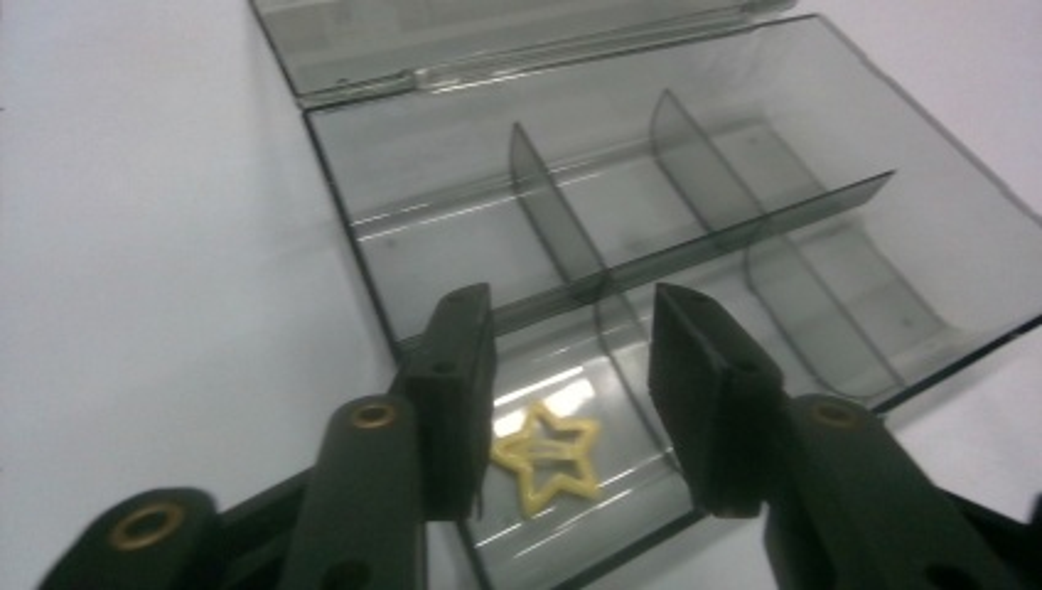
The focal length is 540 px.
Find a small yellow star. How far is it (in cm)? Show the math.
Position in the image: (549, 453)
Edges: (545, 404), (545, 505)
Span in the image = 505 − 404 = 101 px
True span ≈ 2.6 cm
Distance from the camera = focal length × true span / span in the image = 540 × 2.6 / 101 = 13.9 cm
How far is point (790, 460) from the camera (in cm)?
6.4
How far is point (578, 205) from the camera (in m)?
0.186
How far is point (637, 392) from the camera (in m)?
0.155
